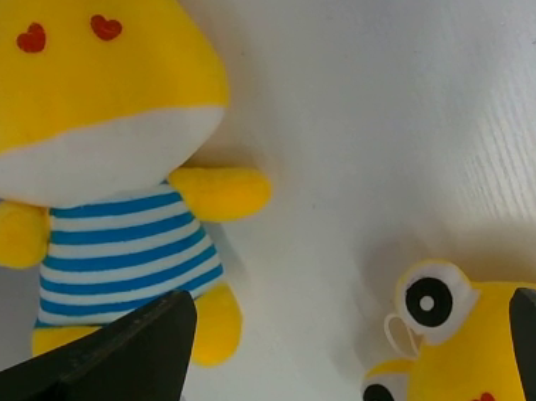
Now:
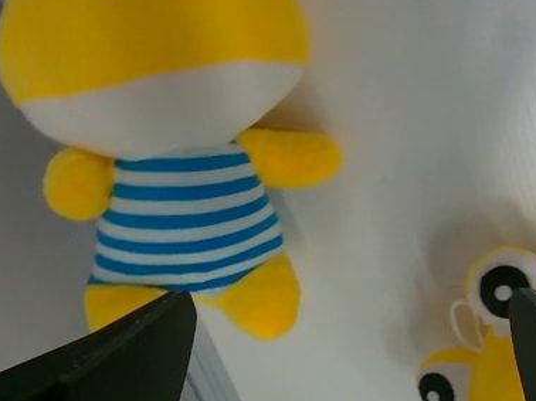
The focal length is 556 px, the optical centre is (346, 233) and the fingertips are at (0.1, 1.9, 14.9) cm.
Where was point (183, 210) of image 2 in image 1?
[121, 250]
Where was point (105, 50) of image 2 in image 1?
[28, 110]
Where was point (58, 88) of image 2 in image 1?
out of view
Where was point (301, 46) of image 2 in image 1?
[220, 90]
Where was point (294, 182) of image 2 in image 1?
[227, 214]
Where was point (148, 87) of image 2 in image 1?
[72, 140]
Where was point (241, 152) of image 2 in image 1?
[173, 191]
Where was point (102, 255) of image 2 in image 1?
[46, 300]
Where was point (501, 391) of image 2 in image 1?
[434, 396]
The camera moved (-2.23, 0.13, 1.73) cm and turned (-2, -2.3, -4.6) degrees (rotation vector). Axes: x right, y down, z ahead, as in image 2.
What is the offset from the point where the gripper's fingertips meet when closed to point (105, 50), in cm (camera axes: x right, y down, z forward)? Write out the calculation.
Match in image 1: (28, 110)
Lens distortion: small
Without the rotation = (28, 110) rotated by (2, 2.3, 4.6) degrees = (66, 68)
Shift in x = 66 - 105 = -39 px
Pixels from centre = 66 - 346 = -280 px
Depth = (focal length * move right - pixels from centre * move ahead) / shift = (556 * (-2.23) - (-280) * 1.73) / (-39) = (-1239.88 - (-484.4)) / (-39) = -755.48 / (-39) = 19.4 cm
Right of the camera = (x - centre x) * depth / focal length = (105 - 346) * 19.4 / 556 = -8.4 cm
Down from the camera = (y - centre y) * depth / focal length = (50 - 233) * 19.4 / 556 = -6.4 cm
Offset = (right, down, depth) - fingertips = (-8.4, -6.4, 19.4) - (0.1, 1.9, 14.9) = (-8.5, -8.3, 4.5) cm
Between the fingers? no
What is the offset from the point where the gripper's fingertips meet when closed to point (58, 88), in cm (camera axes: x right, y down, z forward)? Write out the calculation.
Match in image 1: out of view, so can't triangulate
Estimated depth ≈ 19.5 cm
Right of the camera = (x - centre x) * depth / focal length = (58 - 346) * 19.5 / 556 = -10.1 cm
Down from the camera = (y - centre y) * depth / focal length = (88 - 233) * 19.5 / 556 = -5.1 cm
Offset = (right, down, depth) - fingertips = (-10.1, -5.1, 19.5) - (0.1, 1.9, 14.9) = (-10.2, -7.0, 4.6) cm
Between the fingers? no
